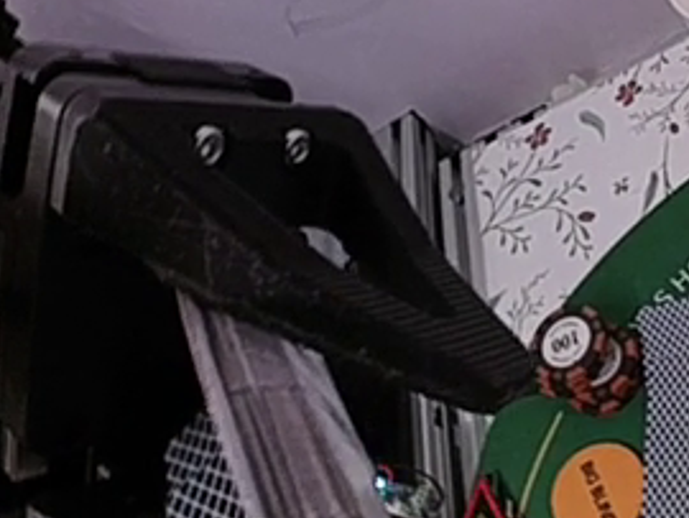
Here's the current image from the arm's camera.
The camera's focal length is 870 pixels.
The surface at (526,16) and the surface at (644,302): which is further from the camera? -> The surface at (526,16)
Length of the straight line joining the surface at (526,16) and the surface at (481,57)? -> About 0.046 m
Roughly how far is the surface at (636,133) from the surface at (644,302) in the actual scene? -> About 0.114 m
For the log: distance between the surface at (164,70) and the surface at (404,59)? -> About 0.448 m
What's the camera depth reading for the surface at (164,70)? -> About 0.165 m
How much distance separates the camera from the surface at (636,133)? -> About 0.473 m
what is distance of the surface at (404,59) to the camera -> About 0.595 m
